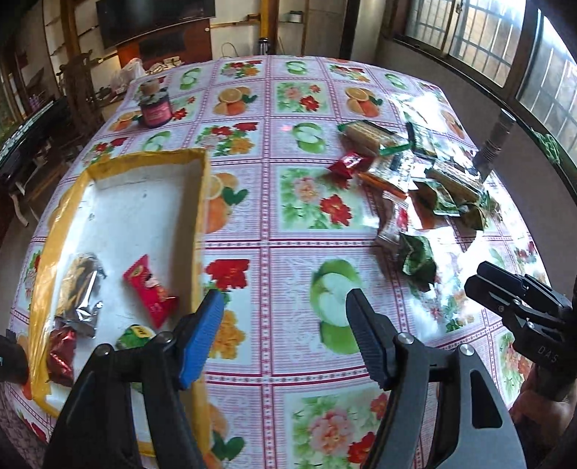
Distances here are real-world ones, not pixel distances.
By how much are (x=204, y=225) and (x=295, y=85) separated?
0.340 m

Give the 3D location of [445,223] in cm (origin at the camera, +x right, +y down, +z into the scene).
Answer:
(20.4, -1.5, 24.6)

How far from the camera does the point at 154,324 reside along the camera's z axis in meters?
0.152

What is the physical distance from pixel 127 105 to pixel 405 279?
65.1 cm

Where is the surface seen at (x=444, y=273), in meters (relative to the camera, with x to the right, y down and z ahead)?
(0.172, 0.042, 0.206)

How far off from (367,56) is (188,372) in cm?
225.0

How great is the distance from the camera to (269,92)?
368 mm

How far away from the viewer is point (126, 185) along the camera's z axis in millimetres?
241

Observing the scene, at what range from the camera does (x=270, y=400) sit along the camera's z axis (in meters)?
0.137

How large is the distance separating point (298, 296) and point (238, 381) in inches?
3.40

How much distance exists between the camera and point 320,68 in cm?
41.1

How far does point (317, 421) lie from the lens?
129mm

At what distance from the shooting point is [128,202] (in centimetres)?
22.9

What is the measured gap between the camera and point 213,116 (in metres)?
0.346

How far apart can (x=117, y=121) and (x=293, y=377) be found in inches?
21.56

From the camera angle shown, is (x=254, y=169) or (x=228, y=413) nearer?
(x=228, y=413)

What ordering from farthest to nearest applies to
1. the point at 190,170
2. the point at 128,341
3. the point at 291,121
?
the point at 291,121 → the point at 190,170 → the point at 128,341

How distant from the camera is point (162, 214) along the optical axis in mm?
223

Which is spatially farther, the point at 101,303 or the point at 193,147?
the point at 193,147

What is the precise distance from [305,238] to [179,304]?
0.131 meters

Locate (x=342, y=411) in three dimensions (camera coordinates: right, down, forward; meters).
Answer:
(0.043, 0.137, 0.133)

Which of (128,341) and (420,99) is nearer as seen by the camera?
(128,341)

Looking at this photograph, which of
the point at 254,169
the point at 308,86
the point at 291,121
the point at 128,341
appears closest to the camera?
the point at 128,341
